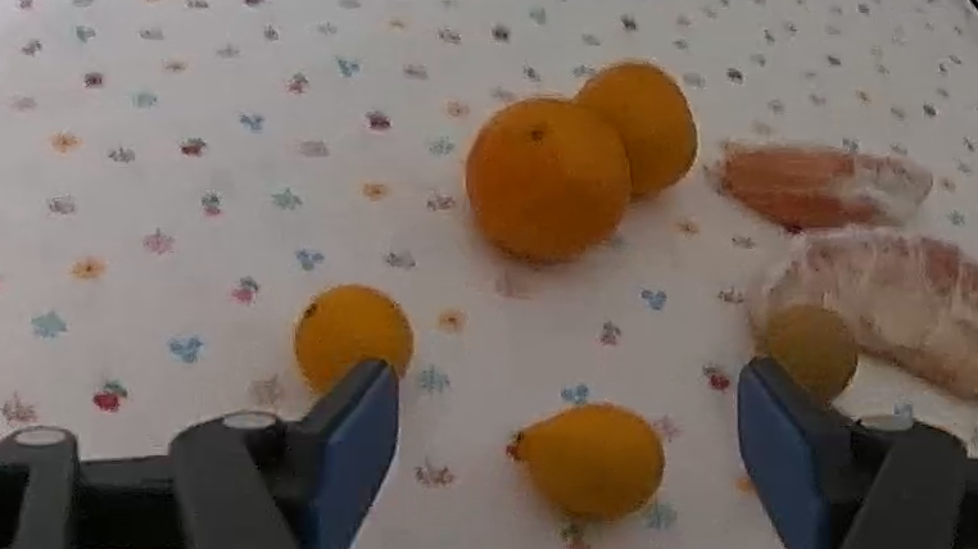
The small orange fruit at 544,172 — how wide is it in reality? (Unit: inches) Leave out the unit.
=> 1.6
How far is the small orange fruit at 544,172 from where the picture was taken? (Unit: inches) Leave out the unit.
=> 9.0
